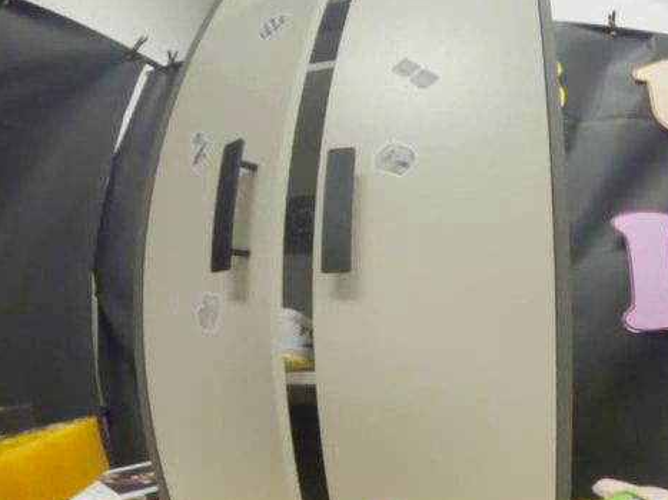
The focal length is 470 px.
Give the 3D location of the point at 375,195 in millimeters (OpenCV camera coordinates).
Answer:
(41, -65, 480)

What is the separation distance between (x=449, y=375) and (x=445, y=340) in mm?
39

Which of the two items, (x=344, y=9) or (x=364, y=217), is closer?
(x=364, y=217)

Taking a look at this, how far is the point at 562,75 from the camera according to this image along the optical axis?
1000 millimetres

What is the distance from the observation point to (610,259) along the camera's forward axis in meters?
0.838

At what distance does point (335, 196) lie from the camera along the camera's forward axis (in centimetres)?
46.1

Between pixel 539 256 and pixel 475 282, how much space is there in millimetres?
73

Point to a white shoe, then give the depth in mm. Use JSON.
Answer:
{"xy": [293, 335], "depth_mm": 519}

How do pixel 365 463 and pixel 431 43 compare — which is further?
pixel 431 43

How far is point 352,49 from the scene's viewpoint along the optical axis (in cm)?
53.6

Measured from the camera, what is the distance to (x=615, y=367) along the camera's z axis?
78.3cm

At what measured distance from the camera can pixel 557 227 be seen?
428 mm

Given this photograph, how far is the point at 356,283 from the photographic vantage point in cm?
46.6

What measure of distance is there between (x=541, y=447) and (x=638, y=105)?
99.4 cm

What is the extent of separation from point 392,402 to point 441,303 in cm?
12.4

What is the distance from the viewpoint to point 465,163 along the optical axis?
1.519ft

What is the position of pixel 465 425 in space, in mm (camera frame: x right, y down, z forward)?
(125, 197, 410)

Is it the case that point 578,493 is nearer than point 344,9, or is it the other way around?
point 344,9
